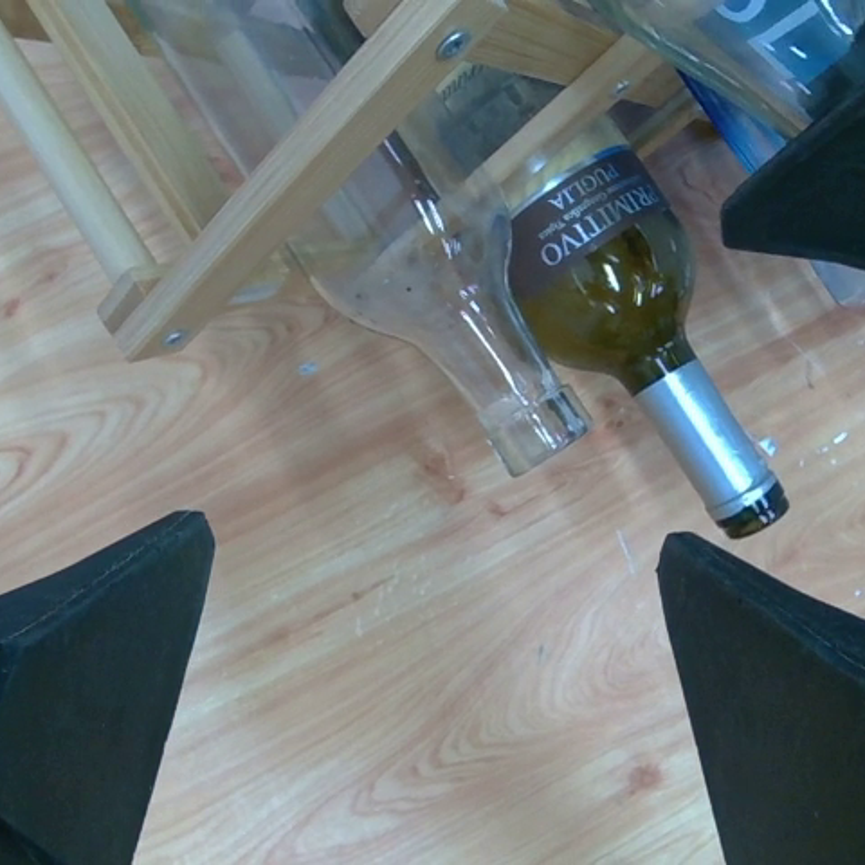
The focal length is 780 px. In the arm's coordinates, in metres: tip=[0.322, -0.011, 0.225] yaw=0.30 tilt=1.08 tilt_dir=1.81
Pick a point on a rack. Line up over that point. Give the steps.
Rack: pixel (525, 36)
Going straight down, the gripper lands at: (382, 571)
Offset right in the image ≈ 0.020 m
Offset up in the image ≈ 0.118 m
Image right, in the arm's axes = (cos(yaw), sin(yaw)) = (cos(0.30), sin(0.30)) = (0.955, 0.296)
Image up, in the arm's axes = (-sin(yaw), cos(yaw)) = (-0.296, 0.955)
Move = offset right × image right + offset up × image up = 0.020 × (0.955, 0.296) + 0.118 × (-0.296, 0.955) = (-0.016, 0.119) m
Goal = tip + move = (0.322, -0.011) + (-0.016, 0.119) = (0.306, 0.108) m
Distance to move = √((-0.016)² + 0.119²) = 0.120 m
Lined up before the move (within 0.02 m)? 0.120 ≥ 0.02, so no
